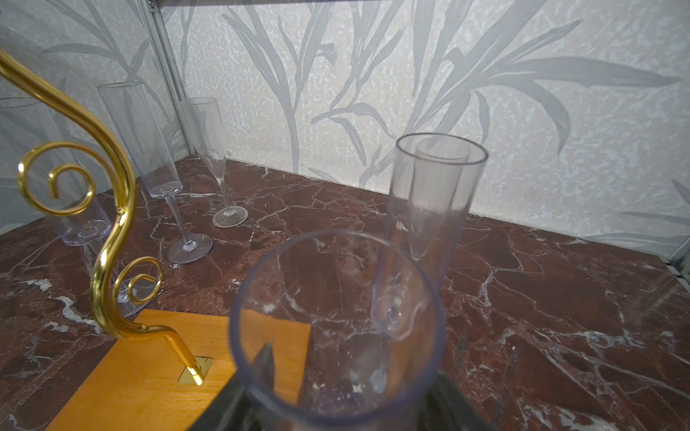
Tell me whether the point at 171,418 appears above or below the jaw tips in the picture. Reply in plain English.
The point at 171,418 appears below the jaw tips in the picture.
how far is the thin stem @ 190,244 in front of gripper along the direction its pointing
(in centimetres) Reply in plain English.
Projected onto the approach axis, the distance from the fingertips to the thin stem @ 190,244 comes to 30.4 cm.
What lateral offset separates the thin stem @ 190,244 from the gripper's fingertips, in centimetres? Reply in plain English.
The lateral move that lines the hand up with the thin stem @ 190,244 is 25.3 cm to the left.
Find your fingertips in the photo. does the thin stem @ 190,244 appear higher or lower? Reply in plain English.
The thin stem @ 190,244 is higher in the photo.
